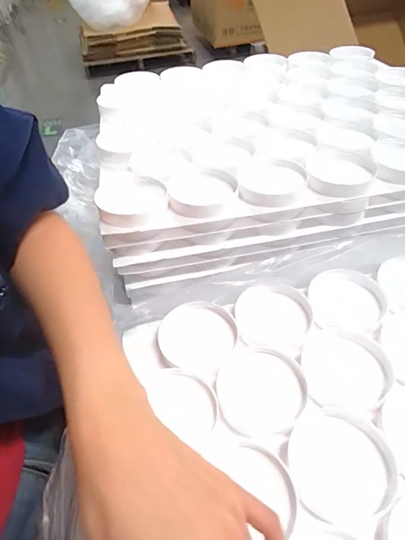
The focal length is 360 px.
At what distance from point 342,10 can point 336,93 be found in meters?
0.623

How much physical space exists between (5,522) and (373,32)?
1.699m

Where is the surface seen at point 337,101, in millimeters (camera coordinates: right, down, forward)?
(204, -254, 550)

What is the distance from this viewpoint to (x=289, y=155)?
443 millimetres

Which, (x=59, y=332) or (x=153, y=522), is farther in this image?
(x=59, y=332)

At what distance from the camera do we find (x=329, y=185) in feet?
1.306

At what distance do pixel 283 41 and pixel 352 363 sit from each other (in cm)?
110.0

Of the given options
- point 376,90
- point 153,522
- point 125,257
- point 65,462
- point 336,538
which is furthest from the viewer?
point 376,90

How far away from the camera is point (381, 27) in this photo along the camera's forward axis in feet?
4.423

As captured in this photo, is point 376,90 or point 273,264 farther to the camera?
point 376,90

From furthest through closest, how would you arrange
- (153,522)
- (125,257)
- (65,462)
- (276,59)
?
(276,59), (125,257), (65,462), (153,522)

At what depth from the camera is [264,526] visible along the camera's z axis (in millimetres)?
212

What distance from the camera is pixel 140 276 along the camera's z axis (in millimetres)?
425

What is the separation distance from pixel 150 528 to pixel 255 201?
0.311 m

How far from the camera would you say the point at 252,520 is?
0.699 ft

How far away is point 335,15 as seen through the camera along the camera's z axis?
100.8 cm

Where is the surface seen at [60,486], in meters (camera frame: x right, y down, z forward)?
(-0.122, 0.187, 0.314)

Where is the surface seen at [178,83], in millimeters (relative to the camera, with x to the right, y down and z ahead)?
(-42, -333, 650)

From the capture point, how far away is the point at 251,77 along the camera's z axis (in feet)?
2.085

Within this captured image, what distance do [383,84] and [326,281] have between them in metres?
0.373

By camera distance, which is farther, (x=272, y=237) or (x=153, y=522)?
(x=272, y=237)

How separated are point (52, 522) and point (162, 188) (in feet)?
1.076

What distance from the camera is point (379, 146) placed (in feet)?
1.503
